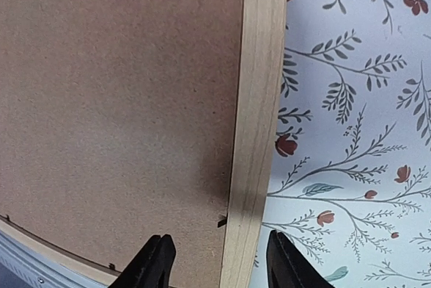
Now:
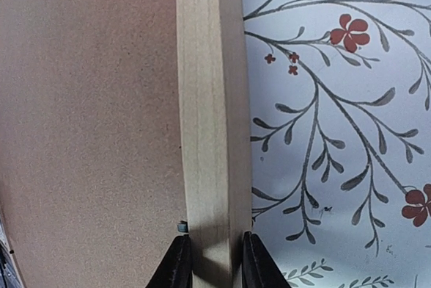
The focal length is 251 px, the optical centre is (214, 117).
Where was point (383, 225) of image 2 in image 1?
[392, 7]
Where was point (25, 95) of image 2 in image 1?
out of view
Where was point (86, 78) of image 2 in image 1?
out of view
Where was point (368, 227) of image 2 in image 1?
[382, 5]
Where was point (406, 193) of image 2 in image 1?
out of view
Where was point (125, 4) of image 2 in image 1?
out of view
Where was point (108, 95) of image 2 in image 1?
out of view
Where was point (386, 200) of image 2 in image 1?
out of view
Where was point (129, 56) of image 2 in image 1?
out of view
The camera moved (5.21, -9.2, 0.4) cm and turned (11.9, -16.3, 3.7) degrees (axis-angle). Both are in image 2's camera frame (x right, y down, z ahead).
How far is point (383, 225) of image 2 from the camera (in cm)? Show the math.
In image 1: (392, 7)
Lens distortion: too large to triangulate
Estimated depth: about 8.0 cm
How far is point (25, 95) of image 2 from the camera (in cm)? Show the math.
In image 1: out of view, so can't triangulate
Estimated depth: about 18.2 cm
